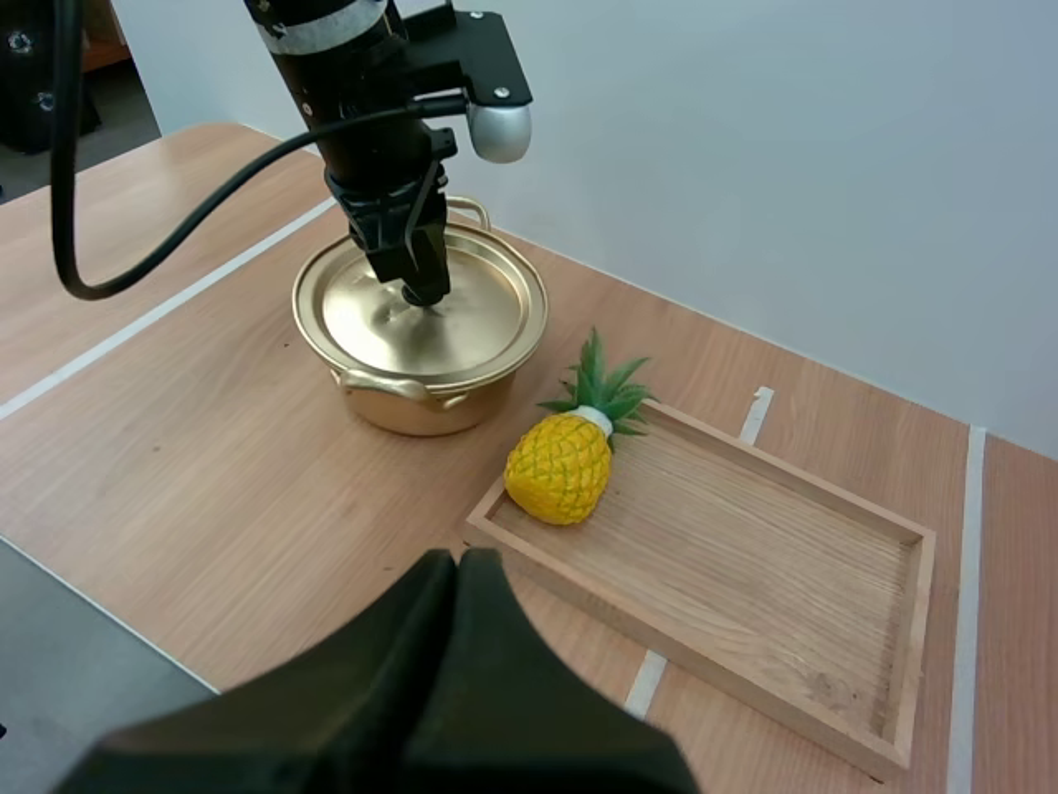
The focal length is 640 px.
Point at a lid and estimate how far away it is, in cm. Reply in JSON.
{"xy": [460, 343], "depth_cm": 41.4}
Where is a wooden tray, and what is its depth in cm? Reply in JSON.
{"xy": [748, 569], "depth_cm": 39.8}
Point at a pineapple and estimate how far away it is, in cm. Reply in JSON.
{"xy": [556, 472], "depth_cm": 36.5}
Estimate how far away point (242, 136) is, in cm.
70.0
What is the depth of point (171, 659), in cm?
33.5
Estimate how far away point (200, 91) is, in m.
0.71
